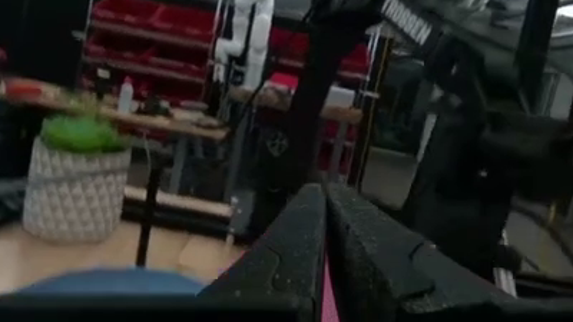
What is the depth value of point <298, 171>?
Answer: 0.72 meters
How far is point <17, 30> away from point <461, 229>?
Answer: 3.89 meters
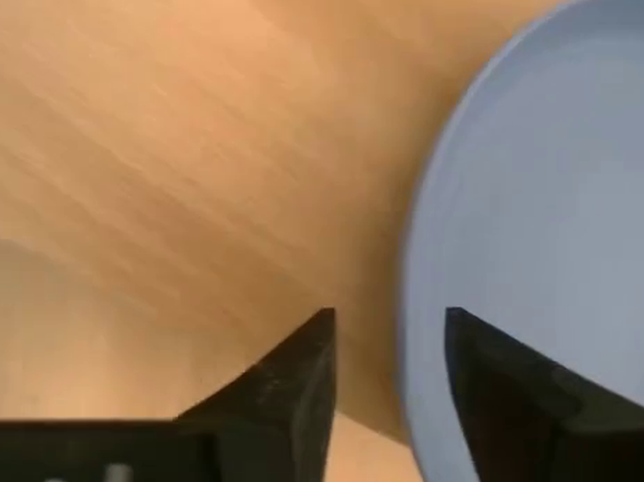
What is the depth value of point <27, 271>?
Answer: 0.16 meters
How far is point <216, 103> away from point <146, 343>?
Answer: 0.09 meters
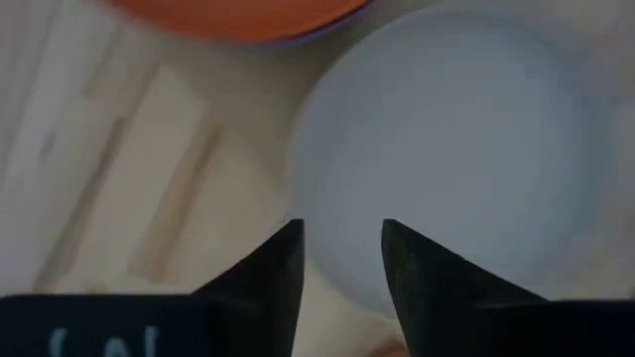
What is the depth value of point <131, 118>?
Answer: 0.23 meters
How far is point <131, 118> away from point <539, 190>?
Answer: 0.29 meters
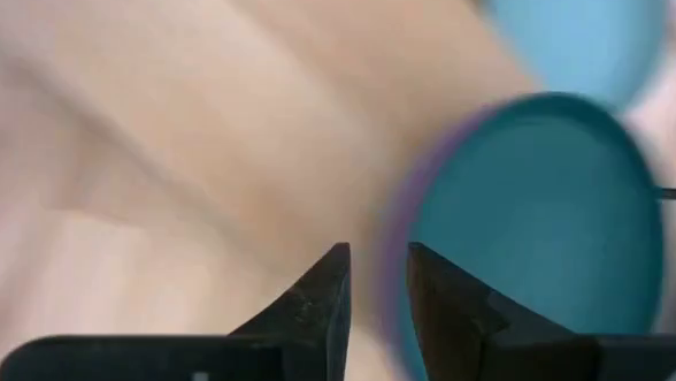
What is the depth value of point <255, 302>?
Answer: 0.25 meters
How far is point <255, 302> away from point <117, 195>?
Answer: 0.11 meters
